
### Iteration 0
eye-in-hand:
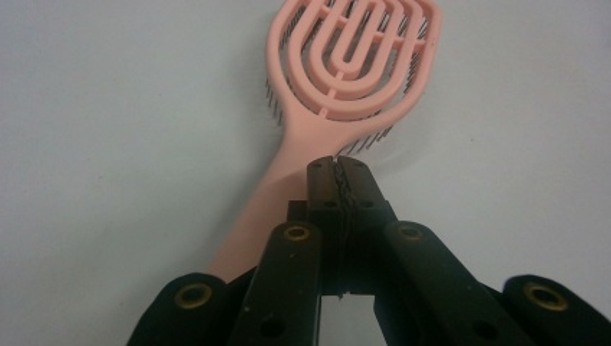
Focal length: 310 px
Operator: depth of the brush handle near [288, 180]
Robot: 9.9cm
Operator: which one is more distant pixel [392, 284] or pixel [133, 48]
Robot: pixel [133, 48]
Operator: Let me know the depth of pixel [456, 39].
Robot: 21.1cm
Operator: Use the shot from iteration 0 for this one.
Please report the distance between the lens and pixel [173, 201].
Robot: 12.8cm
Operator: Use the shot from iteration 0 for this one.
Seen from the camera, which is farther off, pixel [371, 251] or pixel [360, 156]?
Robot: pixel [360, 156]

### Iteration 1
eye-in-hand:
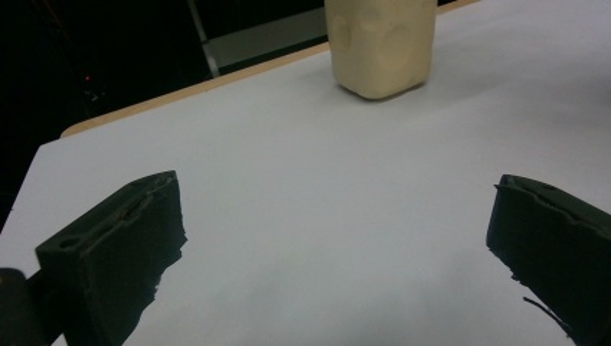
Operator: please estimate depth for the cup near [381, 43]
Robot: 26.9cm

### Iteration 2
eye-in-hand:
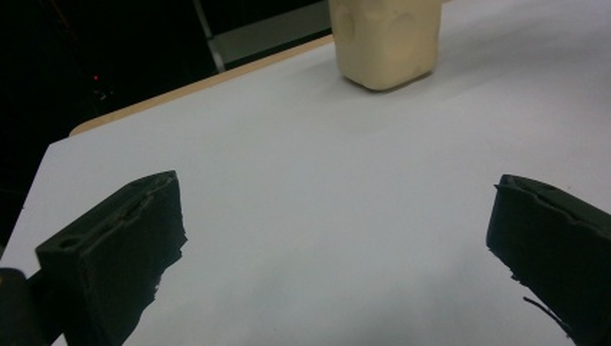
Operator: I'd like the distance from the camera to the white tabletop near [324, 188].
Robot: 21.7cm
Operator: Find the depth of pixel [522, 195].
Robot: 7.8cm
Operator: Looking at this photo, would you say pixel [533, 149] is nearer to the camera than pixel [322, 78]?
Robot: yes
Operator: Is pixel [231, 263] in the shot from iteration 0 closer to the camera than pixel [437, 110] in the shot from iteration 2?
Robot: yes
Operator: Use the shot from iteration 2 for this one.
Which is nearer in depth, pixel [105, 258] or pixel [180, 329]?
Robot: pixel [105, 258]

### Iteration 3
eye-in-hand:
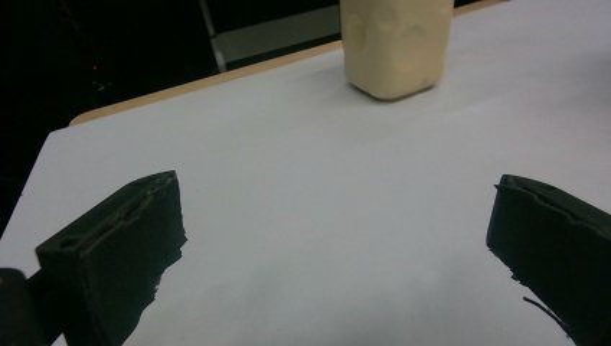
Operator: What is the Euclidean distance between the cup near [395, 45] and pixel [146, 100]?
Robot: 36.3cm
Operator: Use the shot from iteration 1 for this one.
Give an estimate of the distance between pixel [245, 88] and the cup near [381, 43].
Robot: 18.9cm
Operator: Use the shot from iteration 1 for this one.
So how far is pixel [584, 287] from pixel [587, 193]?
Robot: 16.1cm
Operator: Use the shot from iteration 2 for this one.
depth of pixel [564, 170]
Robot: 18.9cm
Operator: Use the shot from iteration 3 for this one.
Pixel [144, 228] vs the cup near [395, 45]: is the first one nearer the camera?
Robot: yes
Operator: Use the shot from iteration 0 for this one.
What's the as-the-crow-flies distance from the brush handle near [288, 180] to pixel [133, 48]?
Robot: 12.5cm
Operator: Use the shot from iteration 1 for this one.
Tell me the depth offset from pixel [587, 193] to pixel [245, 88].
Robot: 21.2cm
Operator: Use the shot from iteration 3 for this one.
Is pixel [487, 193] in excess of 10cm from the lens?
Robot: yes
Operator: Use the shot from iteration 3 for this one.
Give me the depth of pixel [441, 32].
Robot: 28.1cm
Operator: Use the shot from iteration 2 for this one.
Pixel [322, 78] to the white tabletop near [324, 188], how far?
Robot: 18.6cm
